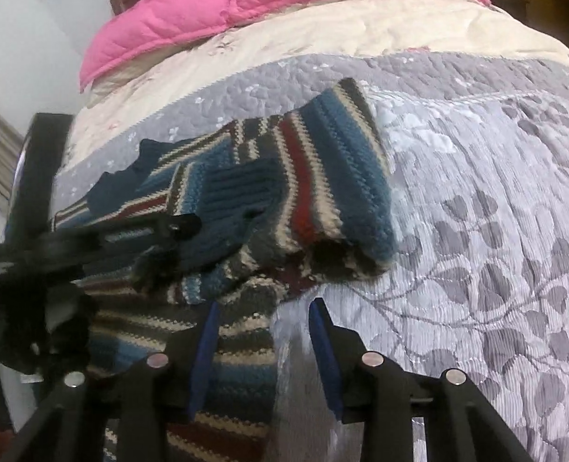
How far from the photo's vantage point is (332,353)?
0.273 feet

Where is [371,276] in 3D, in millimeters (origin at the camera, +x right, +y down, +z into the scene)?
(52, 27, 162)

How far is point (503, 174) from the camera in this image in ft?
0.514

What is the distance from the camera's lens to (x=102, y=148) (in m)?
0.477

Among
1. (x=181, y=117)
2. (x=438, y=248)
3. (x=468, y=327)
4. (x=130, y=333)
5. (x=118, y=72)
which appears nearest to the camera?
(x=468, y=327)

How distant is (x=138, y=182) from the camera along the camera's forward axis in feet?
1.068

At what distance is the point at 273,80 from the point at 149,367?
332mm

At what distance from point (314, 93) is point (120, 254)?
0.242 m

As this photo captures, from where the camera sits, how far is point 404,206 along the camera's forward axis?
17.7cm

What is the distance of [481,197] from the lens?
0.157 m

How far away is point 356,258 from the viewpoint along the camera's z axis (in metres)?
0.157

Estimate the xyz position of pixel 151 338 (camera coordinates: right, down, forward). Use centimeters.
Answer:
(-9.8, 8.1, 18.7)

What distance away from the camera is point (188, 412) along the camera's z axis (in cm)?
6.1

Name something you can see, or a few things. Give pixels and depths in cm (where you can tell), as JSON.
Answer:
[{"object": "grey leaf-patterned bedspread", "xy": [496, 241], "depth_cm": 14.1}, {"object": "striped knit sweater", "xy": [309, 175]}, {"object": "cream blanket", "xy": [356, 31], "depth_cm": 41.2}]

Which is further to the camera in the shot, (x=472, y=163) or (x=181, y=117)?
(x=181, y=117)

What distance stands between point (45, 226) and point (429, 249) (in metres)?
0.216

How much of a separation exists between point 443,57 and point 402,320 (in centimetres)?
33.1
